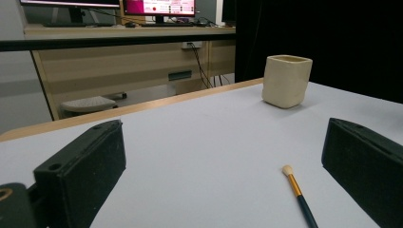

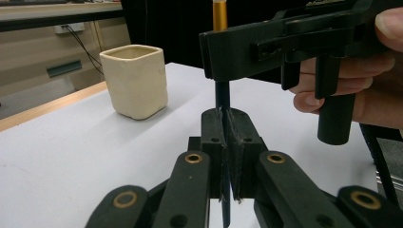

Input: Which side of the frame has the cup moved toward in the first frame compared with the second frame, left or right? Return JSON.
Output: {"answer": "right"}
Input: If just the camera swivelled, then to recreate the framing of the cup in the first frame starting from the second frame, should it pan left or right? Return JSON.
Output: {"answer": "left"}
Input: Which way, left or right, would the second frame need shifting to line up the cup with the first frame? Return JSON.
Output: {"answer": "right"}
